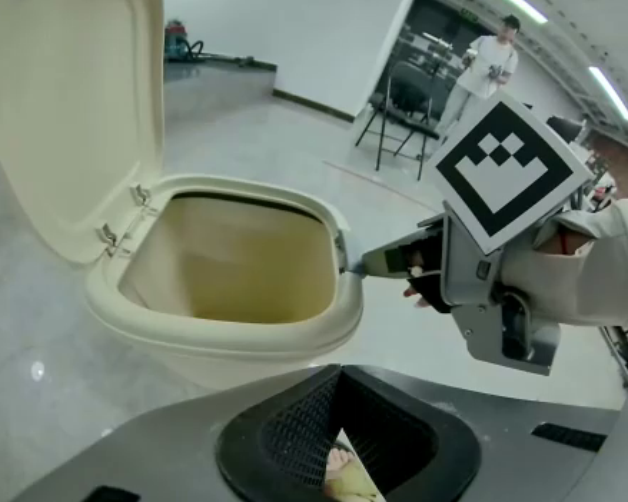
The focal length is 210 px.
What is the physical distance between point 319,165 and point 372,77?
5.900 ft

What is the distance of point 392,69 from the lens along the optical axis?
4.074ft

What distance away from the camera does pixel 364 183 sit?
1245 mm

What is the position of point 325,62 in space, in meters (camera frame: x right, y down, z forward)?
(0.080, -2.034, 1.921)

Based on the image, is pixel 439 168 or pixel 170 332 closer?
pixel 439 168

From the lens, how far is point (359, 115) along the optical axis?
2.550 metres

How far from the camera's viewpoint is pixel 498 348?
115 mm

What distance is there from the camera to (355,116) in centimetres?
224.1

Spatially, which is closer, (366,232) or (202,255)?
(202,255)

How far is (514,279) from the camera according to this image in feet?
0.324

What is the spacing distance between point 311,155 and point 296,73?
5.174 feet

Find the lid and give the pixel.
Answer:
(65, 82)

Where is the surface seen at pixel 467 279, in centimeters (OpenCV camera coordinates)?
(9.1, 1.7, 11.0)

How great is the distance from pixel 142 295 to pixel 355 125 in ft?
8.498

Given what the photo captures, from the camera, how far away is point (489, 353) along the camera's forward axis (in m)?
0.121

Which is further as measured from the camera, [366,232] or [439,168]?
[366,232]

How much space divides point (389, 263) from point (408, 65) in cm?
185.7

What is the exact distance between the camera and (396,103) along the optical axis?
2.939 m
